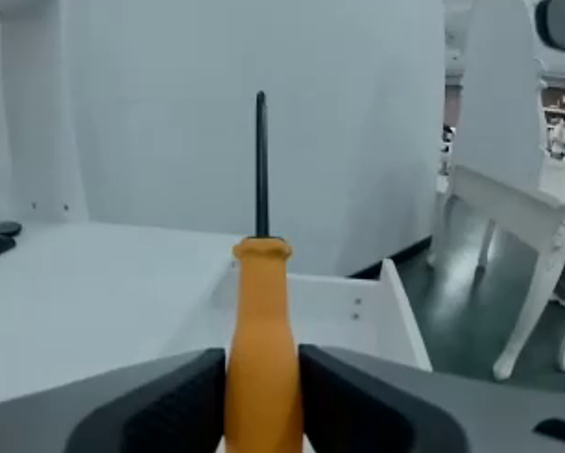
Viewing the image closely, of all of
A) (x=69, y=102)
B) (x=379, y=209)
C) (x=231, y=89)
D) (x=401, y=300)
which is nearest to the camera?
(x=401, y=300)

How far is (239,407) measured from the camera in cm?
8.4

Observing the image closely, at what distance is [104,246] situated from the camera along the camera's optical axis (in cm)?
43.1

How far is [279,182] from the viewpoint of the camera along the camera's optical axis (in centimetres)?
109.2

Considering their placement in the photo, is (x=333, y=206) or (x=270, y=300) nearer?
(x=270, y=300)

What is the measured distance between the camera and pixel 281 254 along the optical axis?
3.97 inches

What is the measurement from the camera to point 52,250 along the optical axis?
0.40m

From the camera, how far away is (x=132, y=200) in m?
0.77

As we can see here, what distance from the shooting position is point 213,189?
0.92 m

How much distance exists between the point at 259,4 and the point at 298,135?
1.670ft

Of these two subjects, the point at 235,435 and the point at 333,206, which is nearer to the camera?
the point at 235,435

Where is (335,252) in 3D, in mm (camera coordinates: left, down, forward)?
(-275, 136, 1450)

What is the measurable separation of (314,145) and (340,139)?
0.17 metres

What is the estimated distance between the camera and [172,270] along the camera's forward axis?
0.38 meters

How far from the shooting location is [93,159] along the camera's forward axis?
2.182 feet

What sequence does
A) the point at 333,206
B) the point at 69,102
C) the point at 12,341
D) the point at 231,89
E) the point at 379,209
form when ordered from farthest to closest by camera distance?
the point at 379,209
the point at 333,206
the point at 231,89
the point at 69,102
the point at 12,341

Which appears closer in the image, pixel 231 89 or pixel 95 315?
pixel 95 315

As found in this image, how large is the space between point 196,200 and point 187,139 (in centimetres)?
20.4

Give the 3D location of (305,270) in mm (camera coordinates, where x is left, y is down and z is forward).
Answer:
(-113, 216, 1346)

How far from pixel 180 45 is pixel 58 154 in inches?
19.39

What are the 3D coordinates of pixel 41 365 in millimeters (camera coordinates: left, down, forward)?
(222, 133, 192)

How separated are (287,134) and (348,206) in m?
0.55

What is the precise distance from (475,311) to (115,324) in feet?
6.32
